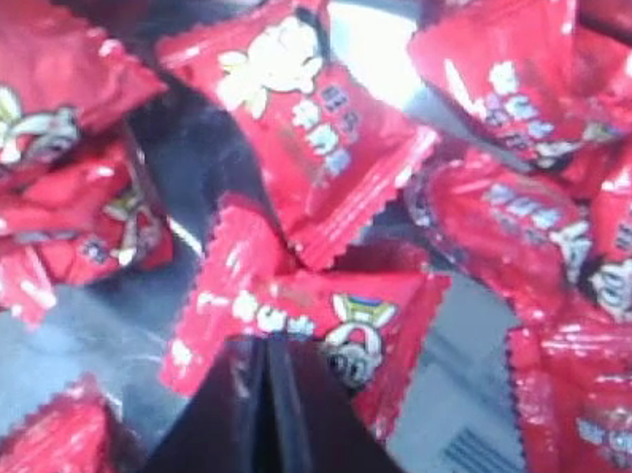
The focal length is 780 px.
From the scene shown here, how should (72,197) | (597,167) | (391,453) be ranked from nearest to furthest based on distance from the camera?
1. (72,197)
2. (597,167)
3. (391,453)

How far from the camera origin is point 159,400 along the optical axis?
0.445 feet

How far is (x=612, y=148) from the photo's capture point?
12.4 centimetres

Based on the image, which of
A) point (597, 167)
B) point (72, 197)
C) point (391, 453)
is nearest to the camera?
point (72, 197)

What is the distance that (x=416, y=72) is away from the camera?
123 millimetres

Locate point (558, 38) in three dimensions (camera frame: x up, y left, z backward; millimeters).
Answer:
(27, -33, -107)

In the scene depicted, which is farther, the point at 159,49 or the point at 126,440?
the point at 126,440

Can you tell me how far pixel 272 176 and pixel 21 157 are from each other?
0.116 ft

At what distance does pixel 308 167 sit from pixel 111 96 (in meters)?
0.03

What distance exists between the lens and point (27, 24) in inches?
3.73

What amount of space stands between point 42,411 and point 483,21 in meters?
0.09

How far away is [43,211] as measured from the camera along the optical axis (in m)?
0.10

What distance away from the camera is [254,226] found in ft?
0.39

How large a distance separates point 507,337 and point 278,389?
0.191 feet

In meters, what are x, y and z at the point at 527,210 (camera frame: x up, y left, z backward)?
(0.004, -0.030, -0.115)

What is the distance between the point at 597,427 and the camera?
5.38 inches

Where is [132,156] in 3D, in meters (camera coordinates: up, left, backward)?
(0.012, 0.027, -0.112)

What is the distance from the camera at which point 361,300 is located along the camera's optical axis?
117mm

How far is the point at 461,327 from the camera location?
0.14 metres

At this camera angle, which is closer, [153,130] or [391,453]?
[153,130]

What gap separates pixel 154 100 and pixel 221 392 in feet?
0.16

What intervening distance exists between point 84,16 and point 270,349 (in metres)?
0.05

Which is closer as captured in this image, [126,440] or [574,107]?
[574,107]
